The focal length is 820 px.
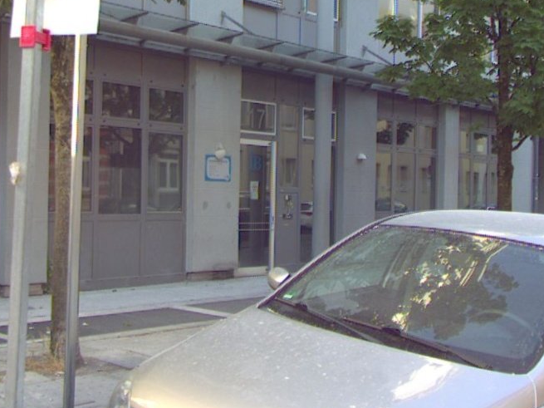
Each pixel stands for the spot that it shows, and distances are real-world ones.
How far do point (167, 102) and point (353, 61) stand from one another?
3.39 metres

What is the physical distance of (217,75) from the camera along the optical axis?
13260 mm

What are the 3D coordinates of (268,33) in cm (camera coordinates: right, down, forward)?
(-8, -286, 1450)

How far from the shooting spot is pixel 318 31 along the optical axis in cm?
1445

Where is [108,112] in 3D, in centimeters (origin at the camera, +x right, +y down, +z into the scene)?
(-291, -156, 1444)

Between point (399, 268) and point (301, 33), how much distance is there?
1182 cm

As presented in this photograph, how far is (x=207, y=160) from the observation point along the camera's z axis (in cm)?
1310

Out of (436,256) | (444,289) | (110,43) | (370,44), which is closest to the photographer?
(444,289)

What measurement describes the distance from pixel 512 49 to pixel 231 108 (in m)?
4.71

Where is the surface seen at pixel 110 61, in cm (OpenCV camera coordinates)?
(-234, -199, 1173)

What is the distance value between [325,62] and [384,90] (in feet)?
12.9

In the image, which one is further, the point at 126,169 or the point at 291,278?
the point at 126,169

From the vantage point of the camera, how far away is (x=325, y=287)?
391cm

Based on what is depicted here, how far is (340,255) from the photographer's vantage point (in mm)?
4107

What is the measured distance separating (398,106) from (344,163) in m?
2.34

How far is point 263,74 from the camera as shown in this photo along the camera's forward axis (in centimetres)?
1438

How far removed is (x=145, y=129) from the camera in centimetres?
1233

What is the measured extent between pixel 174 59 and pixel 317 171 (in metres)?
3.24

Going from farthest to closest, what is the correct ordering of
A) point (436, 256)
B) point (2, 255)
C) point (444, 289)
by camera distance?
1. point (2, 255)
2. point (436, 256)
3. point (444, 289)

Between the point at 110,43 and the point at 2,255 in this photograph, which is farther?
the point at 110,43

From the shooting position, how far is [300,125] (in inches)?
598

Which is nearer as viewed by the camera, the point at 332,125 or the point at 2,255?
the point at 2,255

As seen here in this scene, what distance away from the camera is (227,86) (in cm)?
1342
